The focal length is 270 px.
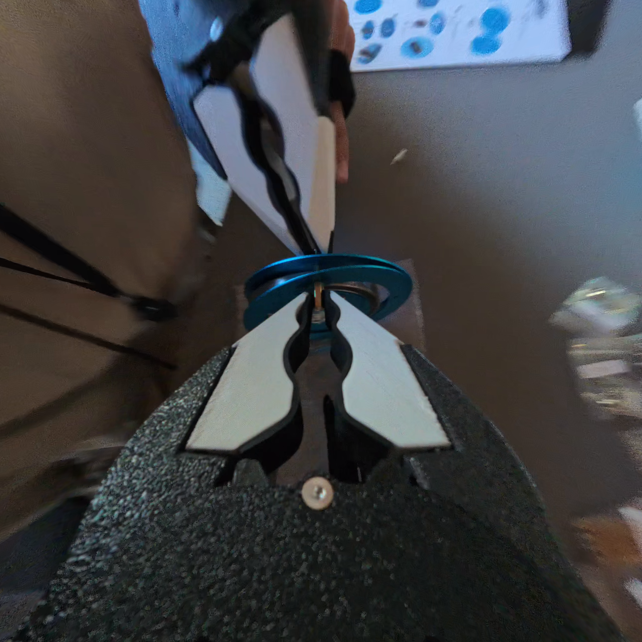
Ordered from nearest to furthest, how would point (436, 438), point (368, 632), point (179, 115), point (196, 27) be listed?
point (368, 632)
point (436, 438)
point (196, 27)
point (179, 115)

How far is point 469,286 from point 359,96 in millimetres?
281

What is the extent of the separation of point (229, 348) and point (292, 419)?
38 mm

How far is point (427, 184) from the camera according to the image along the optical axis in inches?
11.35

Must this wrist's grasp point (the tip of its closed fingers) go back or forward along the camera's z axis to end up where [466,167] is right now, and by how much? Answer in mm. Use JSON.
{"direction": "forward", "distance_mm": 136}

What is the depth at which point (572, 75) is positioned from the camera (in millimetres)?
302

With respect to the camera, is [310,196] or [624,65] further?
[624,65]

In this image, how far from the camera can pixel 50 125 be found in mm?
201

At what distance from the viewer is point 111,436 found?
11.11 inches

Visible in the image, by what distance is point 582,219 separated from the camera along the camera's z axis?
0.833ft

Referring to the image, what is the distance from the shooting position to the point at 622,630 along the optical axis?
0.566ft

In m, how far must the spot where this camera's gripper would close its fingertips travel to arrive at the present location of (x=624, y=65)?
0.451

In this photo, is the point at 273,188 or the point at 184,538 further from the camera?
the point at 273,188

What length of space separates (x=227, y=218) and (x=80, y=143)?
0.426 ft

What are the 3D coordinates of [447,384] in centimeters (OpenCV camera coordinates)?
(3.8, 1.9, 8.0)

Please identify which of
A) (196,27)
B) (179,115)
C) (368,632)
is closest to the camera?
(368,632)

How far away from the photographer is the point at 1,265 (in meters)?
0.190

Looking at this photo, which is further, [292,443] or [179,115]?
[179,115]

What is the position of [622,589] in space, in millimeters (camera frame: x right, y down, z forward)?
(199, 177, 178)

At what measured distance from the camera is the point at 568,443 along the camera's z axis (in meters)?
0.206

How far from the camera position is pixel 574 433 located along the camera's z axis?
0.679ft

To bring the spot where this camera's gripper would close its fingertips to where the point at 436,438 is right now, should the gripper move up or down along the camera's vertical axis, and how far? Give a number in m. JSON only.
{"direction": "down", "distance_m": 0.044}

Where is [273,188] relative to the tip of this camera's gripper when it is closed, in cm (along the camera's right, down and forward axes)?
(-2.4, -5.5, -1.0)

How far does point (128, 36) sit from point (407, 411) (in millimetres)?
385

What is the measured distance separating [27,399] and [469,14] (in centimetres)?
63.3

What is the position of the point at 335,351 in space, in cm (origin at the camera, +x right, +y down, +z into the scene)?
(0.6, 1.2, 10.8)

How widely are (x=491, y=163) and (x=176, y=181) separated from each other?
0.345 metres
